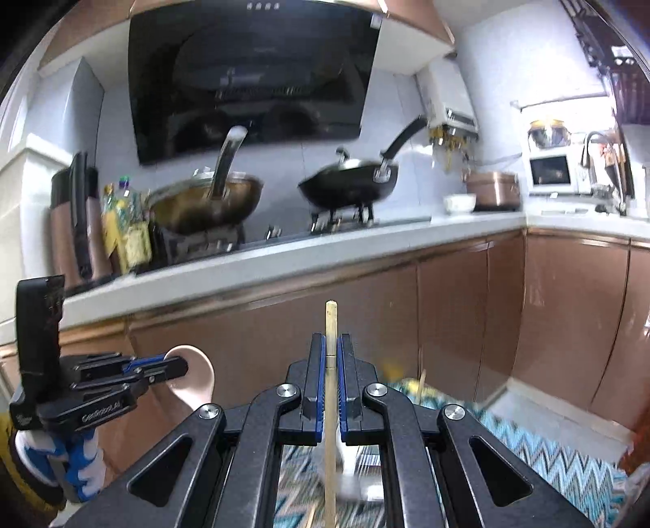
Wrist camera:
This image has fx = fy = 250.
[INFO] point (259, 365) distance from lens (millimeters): 398
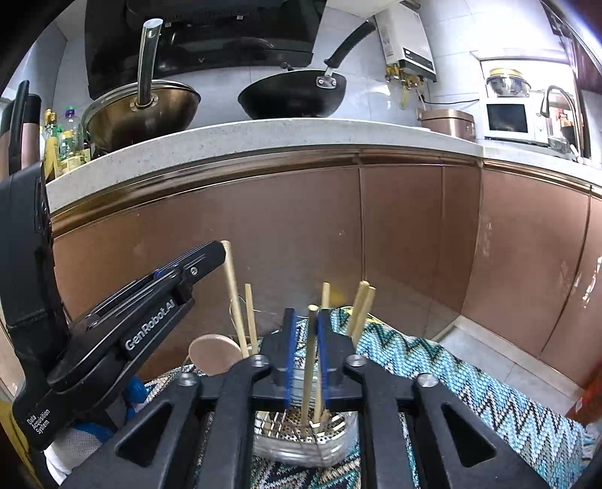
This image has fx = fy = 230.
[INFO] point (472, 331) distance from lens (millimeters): 799
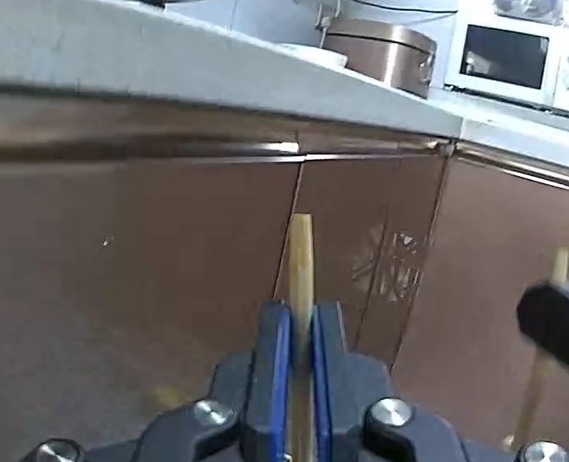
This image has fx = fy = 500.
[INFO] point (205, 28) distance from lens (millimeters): 260
